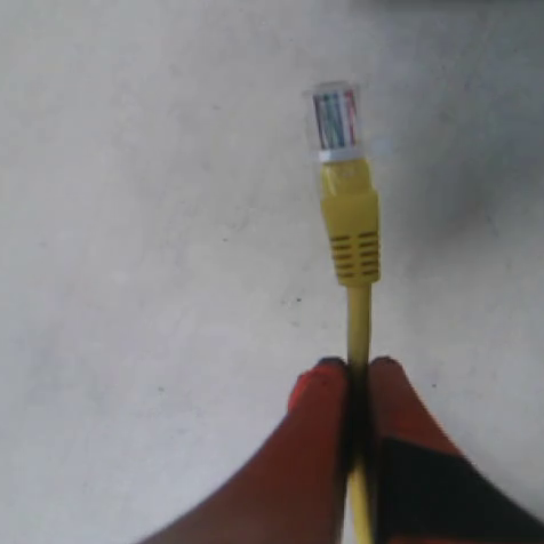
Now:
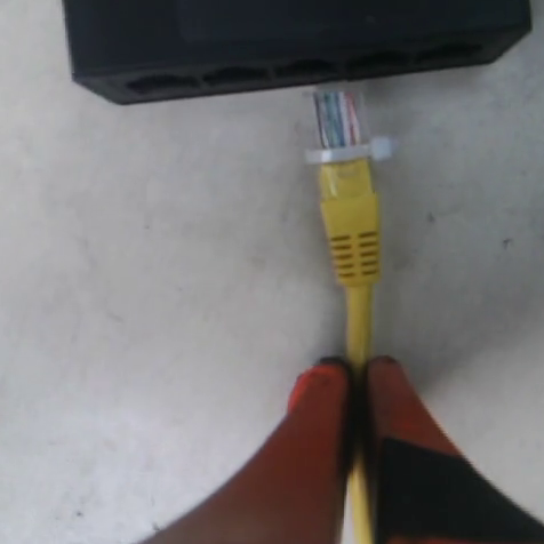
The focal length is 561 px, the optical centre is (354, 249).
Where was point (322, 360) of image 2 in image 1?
on the gripper
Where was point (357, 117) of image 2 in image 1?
moved
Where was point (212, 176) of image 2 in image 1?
[417, 50]
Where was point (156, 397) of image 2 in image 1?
hidden
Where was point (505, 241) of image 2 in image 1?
out of view
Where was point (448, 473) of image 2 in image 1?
on the gripper
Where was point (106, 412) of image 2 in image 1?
hidden
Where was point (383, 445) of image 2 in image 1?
on the gripper
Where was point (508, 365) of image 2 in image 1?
out of view
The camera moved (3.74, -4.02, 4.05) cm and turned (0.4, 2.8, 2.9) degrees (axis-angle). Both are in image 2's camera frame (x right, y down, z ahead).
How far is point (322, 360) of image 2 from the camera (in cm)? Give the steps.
In image 1: it moves with the camera, so can't triangulate
Depth: about 11.5 cm
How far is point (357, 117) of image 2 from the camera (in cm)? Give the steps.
In image 1: it moved, so can't triangulate
Depth: about 10.5 cm
